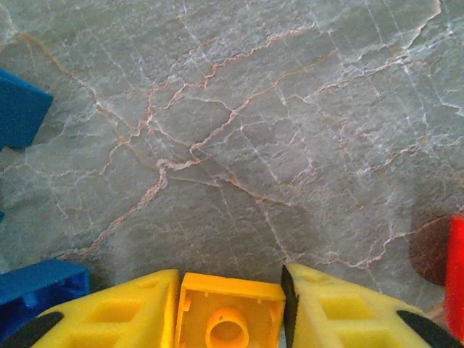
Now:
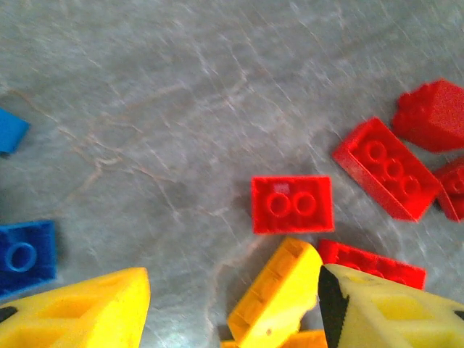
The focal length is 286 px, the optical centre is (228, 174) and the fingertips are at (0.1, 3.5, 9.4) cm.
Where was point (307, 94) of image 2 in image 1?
out of view
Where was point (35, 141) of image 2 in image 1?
[63, 126]
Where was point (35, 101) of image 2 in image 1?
[61, 56]
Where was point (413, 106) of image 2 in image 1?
out of view
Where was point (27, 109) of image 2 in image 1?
[48, 69]
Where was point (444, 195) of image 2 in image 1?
out of view
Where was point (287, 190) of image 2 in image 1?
out of view
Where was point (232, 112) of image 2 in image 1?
[405, 78]
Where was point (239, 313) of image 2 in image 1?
out of view
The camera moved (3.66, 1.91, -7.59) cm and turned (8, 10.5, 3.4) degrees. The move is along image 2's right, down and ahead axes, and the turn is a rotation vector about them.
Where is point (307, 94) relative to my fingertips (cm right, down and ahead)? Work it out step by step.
Same point in image 1: out of view, so can't triangulate
Estimated depth ≈ 19.4 cm
Right of the camera = (x - centre x) * depth / focal length = (307 - 228) * 19.4 / 286 = 5.4 cm
Down from the camera = (y - centre y) * depth / focal length = (94 - 174) * 19.4 / 286 = -5.4 cm
Offset = (right, down, depth) - fingertips = (5.4, -5.4, 19.4) - (0.1, 3.5, 9.4) = (5.3, -8.9, 10.0) cm
Would the fingertips close on that exact spot? no
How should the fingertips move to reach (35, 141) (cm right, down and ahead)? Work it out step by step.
Same point in image 1: (63, 126)
Lens distortion: small
With the camera's turn undone = (63, 126) rotated by (-8, -10.5, -3.4) degrees = (-15, 175)
Disparity in x = -15 - 35 = -50 px
Pixels from centre = -15 - 228 = -243 px
Depth = (focal length * move right - pixels from centre * move ahead) / disparity = (286 * 3.66 - (-243) * (-7.59)) / (-50) = (1046.76 - 1844.37) / (-50) = -797.61 / (-50) = 16.0 cm
Right of the camera = (x - centre x) * depth / focal length = (35 - 228) * 16.0 / 286 = -10.8 cm
Down from the camera = (y - centre y) * depth / focal length = (141 - 174) * 16.0 / 286 = -1.8 cm
Offset = (right, down, depth) - fingertips = (-10.8, -1.8, 16.0) - (0.1, 3.5, 9.4) = (-10.9, -5.3, 6.6) cm
Would the fingertips close on that exact spot? no
